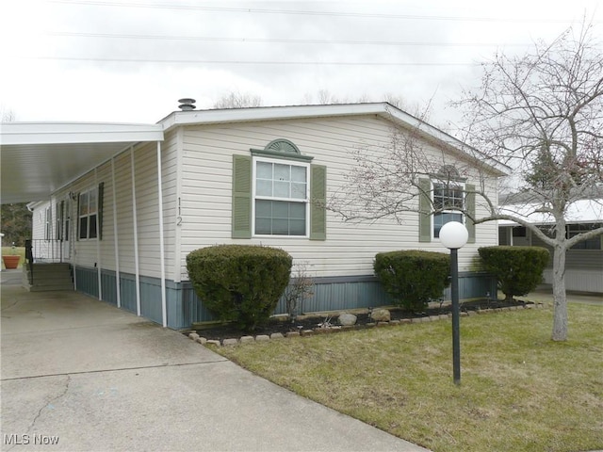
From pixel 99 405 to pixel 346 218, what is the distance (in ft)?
18.5

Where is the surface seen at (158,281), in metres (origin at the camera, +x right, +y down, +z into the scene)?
(-2.38, 0.92, 7.58)

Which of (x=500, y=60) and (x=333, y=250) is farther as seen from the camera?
(x=333, y=250)

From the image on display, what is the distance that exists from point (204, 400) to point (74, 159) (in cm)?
683

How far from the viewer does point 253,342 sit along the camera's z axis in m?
6.35

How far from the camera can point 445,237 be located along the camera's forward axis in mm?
4797

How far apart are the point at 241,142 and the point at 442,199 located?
5.06 m

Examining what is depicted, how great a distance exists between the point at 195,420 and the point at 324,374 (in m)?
1.74

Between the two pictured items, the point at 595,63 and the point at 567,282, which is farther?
the point at 567,282

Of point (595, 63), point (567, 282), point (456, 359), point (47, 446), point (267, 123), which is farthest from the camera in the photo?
point (567, 282)

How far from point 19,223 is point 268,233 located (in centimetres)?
3242

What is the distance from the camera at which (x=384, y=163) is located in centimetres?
964

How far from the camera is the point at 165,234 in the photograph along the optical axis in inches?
294

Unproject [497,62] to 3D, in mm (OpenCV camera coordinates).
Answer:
(2994, -2492, 6918)

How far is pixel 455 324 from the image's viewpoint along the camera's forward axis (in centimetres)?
476

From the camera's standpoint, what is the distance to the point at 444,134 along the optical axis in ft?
31.3

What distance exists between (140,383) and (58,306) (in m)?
6.01

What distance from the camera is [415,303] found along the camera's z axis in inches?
342

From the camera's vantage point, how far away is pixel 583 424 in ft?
12.7

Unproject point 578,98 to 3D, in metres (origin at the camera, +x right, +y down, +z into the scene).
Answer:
(3.87, -1.78, 6.33)

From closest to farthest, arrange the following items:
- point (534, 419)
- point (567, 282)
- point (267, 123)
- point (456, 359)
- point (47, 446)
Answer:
1. point (47, 446)
2. point (534, 419)
3. point (456, 359)
4. point (267, 123)
5. point (567, 282)

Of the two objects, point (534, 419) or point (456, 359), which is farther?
point (456, 359)

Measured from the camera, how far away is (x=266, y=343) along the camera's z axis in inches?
249
